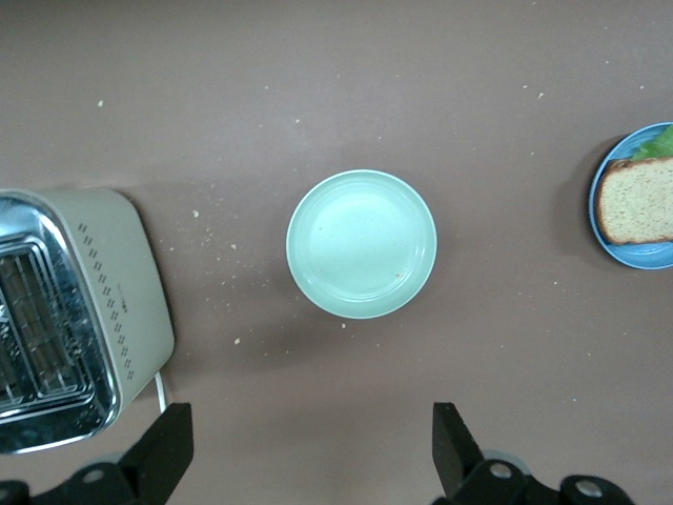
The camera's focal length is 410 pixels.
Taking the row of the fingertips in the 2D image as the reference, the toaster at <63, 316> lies above it.
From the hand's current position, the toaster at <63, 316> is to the left.
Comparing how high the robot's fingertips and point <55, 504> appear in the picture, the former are higher.
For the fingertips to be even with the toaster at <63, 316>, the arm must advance 8.2 in.
